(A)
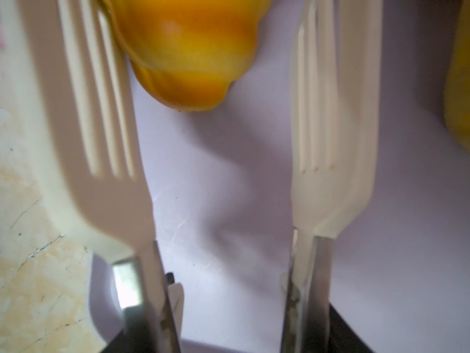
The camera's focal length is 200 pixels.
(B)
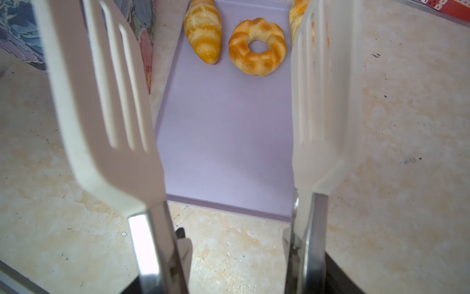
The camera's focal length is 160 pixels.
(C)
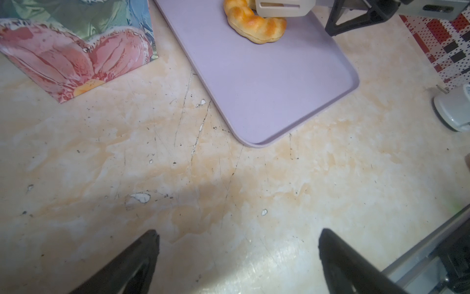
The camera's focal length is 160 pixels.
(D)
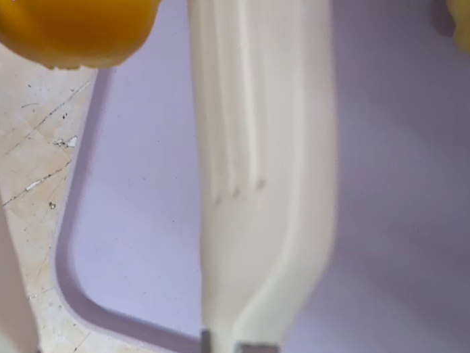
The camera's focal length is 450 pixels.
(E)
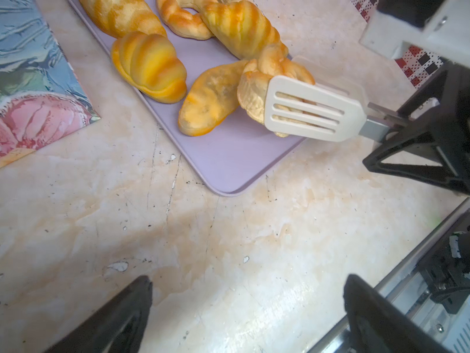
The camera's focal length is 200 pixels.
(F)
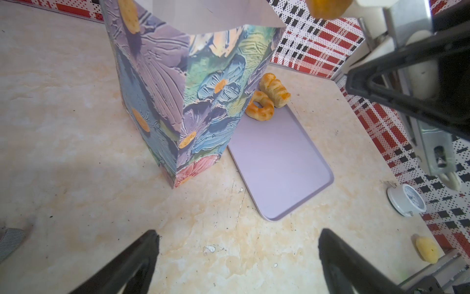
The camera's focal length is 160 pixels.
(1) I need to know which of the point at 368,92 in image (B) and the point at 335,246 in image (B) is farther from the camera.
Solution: The point at 368,92 in image (B)
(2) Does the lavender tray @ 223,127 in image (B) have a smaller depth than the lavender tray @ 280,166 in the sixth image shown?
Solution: Yes
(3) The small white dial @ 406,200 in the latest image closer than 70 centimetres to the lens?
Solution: Yes
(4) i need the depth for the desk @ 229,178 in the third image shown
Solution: 18.4 centimetres
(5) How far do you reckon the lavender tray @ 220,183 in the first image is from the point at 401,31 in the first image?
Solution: 11.7 centimetres
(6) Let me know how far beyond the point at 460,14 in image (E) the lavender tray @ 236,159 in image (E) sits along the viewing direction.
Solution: 16.7 centimetres
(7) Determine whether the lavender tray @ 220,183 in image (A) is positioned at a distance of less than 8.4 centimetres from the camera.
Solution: No
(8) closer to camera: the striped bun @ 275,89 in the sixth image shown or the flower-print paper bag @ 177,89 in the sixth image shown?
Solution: The flower-print paper bag
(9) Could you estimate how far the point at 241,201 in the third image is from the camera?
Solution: 18.0 centimetres
